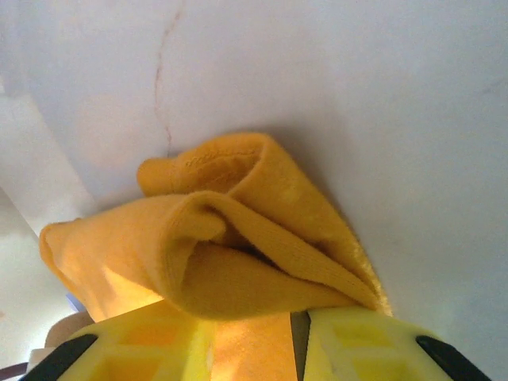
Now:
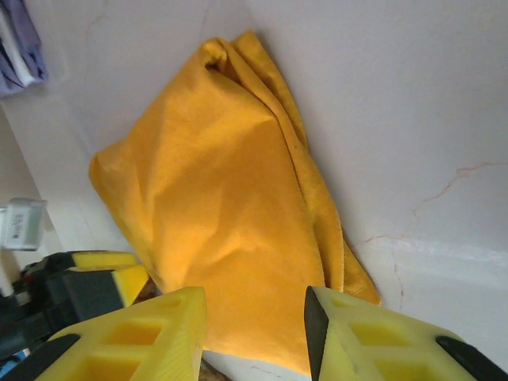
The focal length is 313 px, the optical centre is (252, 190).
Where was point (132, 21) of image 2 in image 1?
[36, 50]
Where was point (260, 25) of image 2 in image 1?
[287, 121]
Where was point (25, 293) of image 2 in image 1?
out of view
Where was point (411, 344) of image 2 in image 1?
on the gripper
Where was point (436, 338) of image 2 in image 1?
on the gripper
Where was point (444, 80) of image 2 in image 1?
out of view
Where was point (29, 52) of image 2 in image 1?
out of view
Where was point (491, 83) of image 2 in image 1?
out of view
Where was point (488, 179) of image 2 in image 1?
out of view
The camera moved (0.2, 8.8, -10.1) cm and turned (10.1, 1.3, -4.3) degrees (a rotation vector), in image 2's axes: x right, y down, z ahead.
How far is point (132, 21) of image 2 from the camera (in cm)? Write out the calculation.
Same point in image 1: (36, 50)
Lens distortion: small
Corrected for the turn = (36, 50) rotated by (-10.1, -1.3, 4.3) degrees = (48, 96)
Shift in x = 48 - 132 = -84 px
Pixels from centre = 48 - 252 = -204 px
Depth = (focal length * move right - pixels from centre * move ahead) / shift = (313 * 0.2 - (-204) * (-10.1)) / (-84) = (62.6 - 2060.4) / (-84) = -1997.8 / (-84) = 23.8 cm
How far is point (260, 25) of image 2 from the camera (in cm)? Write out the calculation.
Same point in image 1: (287, 121)
Lens distortion: small
Corrected for the turn = (287, 121) rotated by (-10.1, -1.3, 4.3) degrees = (282, 180)
Shift in y = 180 - 25 = 155 px
Pixels from centre = 180 - 190 = -10 px
Depth = (focal length * move down - pixels from centre * move ahead) / shift = (313 * 8.8 - (-10) * (-10.1)) / 155 = (2754.4 - 101) / 155 = 2653.4 / 155 = 17.1 cm
